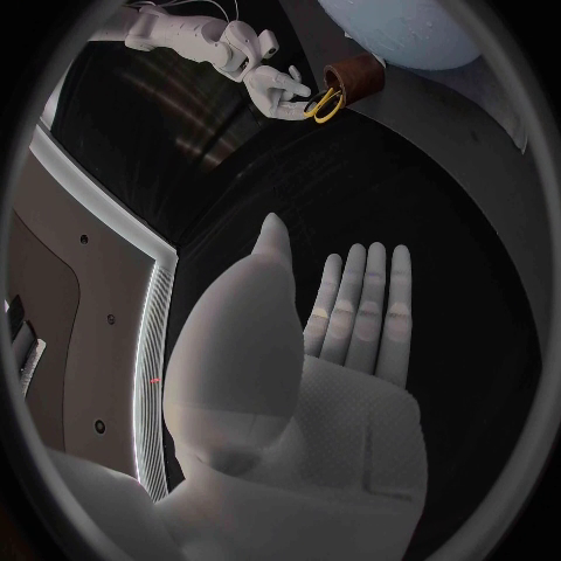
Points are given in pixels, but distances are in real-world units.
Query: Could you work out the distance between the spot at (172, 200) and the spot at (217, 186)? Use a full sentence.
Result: Going straight from the spot at (172, 200) to the spot at (217, 186) covers 42.4 cm.
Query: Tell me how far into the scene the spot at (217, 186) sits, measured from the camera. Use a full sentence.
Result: The camera's distance to the spot at (217, 186) comes out to 115.1 cm.
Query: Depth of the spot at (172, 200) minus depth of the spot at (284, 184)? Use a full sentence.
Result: Subtracting the depth of the spot at (284, 184) from that of the spot at (172, 200) gives 24.9 cm.
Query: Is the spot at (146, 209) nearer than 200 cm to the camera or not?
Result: Yes.
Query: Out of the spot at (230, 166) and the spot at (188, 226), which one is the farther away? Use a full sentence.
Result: In this photo, of the spot at (230, 166) and the spot at (188, 226), the more distant one is the spot at (188, 226).
